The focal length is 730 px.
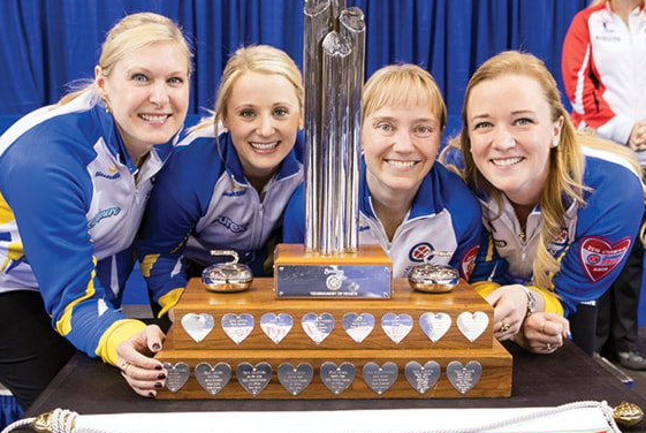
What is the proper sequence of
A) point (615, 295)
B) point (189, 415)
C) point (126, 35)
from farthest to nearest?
point (615, 295), point (126, 35), point (189, 415)

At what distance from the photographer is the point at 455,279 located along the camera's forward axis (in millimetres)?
1159

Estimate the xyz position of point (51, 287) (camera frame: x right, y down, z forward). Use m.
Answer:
(-0.45, 0.12, 1.23)

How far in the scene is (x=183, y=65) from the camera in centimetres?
140

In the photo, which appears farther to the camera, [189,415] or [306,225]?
[306,225]

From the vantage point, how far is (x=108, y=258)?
5.09ft

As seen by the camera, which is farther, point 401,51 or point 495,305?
point 401,51

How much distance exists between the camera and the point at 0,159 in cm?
135

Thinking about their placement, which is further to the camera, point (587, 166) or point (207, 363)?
point (587, 166)

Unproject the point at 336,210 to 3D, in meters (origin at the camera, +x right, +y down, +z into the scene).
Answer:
(0.02, -0.01, 1.18)

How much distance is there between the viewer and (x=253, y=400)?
1060mm

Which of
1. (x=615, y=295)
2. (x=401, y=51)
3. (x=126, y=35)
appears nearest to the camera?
(x=126, y=35)

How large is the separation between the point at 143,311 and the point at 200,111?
2031mm

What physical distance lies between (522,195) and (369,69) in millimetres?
3281

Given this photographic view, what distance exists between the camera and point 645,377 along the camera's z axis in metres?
2.72

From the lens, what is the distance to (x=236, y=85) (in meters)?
1.52

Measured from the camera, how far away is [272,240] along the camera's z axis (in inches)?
67.4

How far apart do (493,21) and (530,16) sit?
226 millimetres

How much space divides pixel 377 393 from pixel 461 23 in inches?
151

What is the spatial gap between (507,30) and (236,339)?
3979 millimetres

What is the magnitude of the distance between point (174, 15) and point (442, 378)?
3850 mm

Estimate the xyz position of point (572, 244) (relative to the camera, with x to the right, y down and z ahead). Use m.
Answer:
(0.50, 0.06, 1.46)

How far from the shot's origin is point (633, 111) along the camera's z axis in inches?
110
